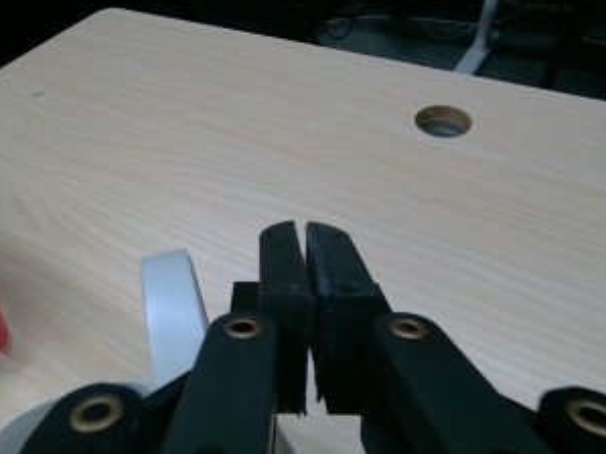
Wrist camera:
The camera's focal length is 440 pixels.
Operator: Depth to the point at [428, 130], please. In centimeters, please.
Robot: Estimated at 43 cm.
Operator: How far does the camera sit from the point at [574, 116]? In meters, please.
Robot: The point at [574, 116] sits about 0.42 m away.
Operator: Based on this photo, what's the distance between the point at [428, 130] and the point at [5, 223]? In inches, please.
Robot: That's roughly 16 in.
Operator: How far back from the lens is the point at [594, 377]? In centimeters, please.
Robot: Its depth is about 26 cm.
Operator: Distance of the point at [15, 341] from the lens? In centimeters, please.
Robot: Close to 29 cm.
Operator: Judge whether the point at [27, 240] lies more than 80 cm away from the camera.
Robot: Nope
